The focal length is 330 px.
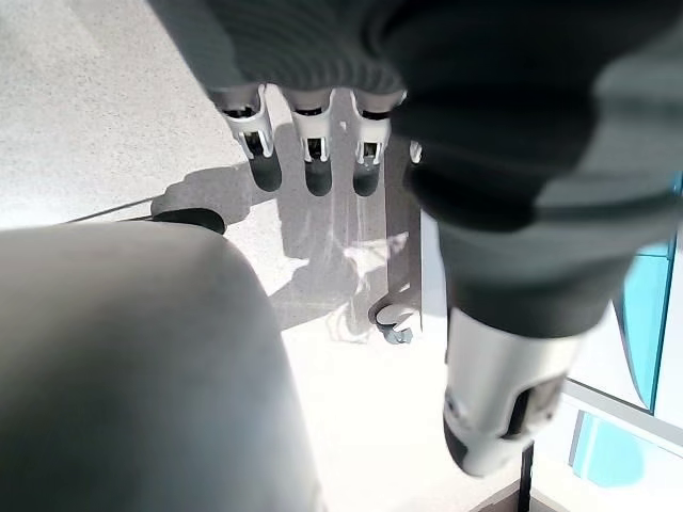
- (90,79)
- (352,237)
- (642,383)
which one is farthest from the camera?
(352,237)

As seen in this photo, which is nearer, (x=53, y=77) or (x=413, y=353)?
(x=53, y=77)

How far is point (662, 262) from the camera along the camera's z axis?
1.155 feet

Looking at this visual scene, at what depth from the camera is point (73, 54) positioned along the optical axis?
53.5 centimetres

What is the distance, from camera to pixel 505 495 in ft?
4.295

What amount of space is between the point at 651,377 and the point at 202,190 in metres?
0.748

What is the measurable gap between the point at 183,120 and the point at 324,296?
0.466 meters

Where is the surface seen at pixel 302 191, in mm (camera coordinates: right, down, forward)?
(-76, -209, 746)

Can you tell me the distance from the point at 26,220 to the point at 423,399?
1.015 m

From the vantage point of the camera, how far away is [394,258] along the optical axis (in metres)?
0.863

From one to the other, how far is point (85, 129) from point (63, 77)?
8.1 centimetres

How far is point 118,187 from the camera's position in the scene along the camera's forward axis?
58.7cm

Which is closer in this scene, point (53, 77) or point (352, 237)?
point (53, 77)

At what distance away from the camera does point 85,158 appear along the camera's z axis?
1.839 feet

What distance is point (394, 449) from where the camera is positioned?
3.283ft

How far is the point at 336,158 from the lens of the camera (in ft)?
2.514

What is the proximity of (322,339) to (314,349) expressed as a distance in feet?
0.105

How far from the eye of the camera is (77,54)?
538 mm

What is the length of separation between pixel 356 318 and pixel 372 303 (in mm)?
59

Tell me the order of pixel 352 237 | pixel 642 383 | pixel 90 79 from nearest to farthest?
pixel 642 383 < pixel 90 79 < pixel 352 237

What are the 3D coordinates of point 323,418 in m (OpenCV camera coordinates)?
(-0.032, 0.360, 0.875)

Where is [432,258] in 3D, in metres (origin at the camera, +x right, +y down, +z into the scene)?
(0.200, -0.051, 0.677)
